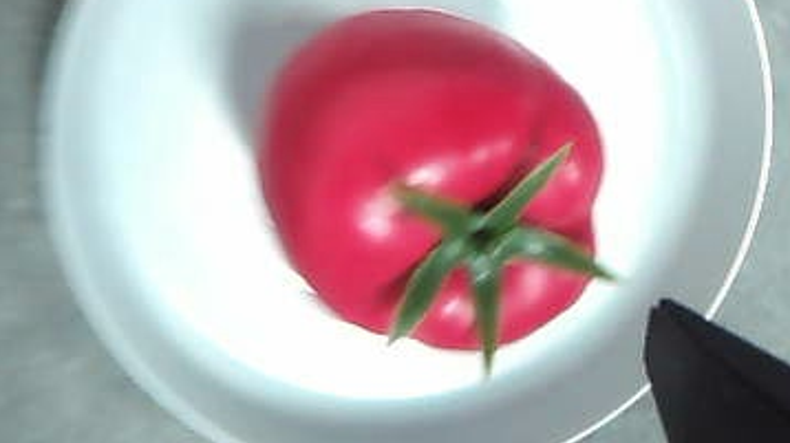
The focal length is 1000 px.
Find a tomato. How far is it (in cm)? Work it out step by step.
Location: (409, 115)
Endpoints: (263, 129), (589, 225)
Size in pixels = √((589 - 263)² + (225 - 129)²) = 340 px
Real size ≈ 7.5 cm
Distance = focal length × real size / size in pixels = 1000 × 7.5 / 340 = 22.1 cm
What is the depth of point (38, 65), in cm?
25.8
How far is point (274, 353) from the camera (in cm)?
27.6
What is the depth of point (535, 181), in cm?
20.6
